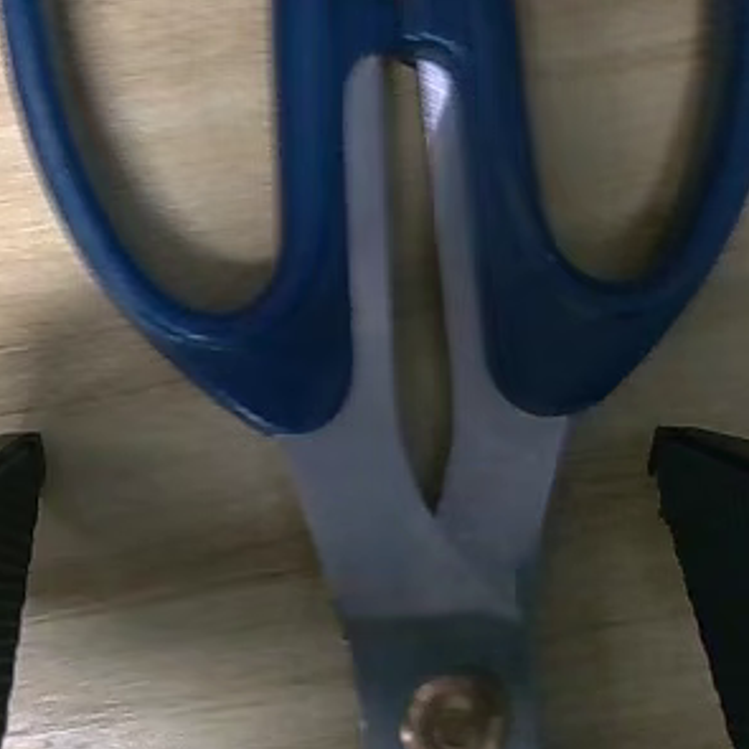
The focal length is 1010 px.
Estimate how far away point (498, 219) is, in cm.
9.6
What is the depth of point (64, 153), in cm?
10.0
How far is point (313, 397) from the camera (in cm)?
9.6
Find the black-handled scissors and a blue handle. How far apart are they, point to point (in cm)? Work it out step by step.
Black-handled scissors: pixel (432, 587), depth ≈ 9.7 cm
Blue handle: pixel (275, 359), depth ≈ 9.5 cm
Offset across the image ≈ 2.7 cm
Depth offset = 9.7 - 9.5 = 0.2 cm
Distance = √(offset across the image² + depth offset²) = √(2.7² + 0.2²) = 2.7 cm
